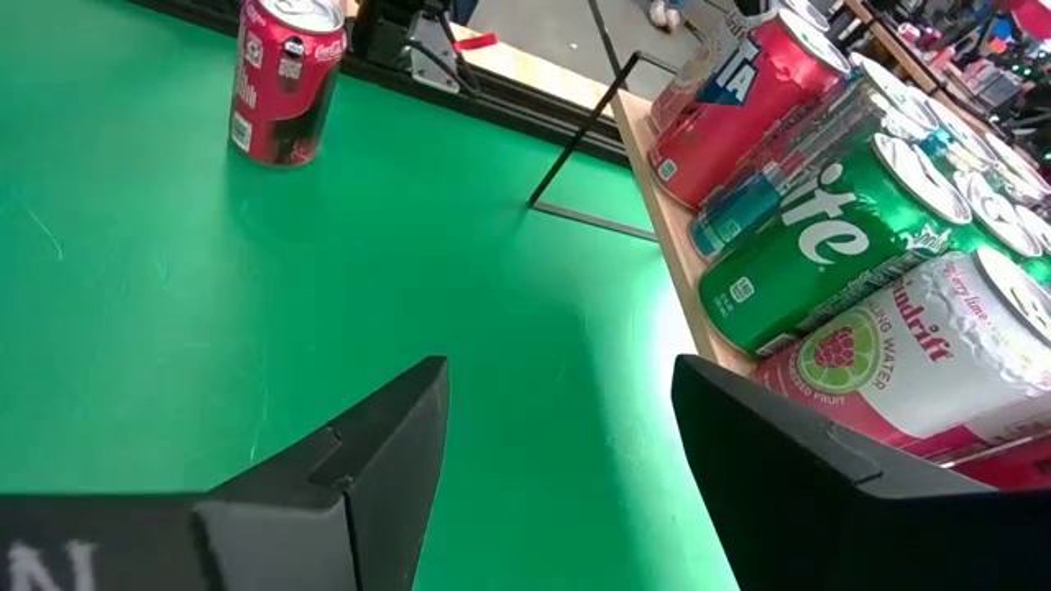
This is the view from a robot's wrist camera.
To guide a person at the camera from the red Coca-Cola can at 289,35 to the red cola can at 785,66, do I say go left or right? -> Right.
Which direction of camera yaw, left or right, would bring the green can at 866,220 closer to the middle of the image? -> Right.
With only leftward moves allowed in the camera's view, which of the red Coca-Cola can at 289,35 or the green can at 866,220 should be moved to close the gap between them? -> The green can.
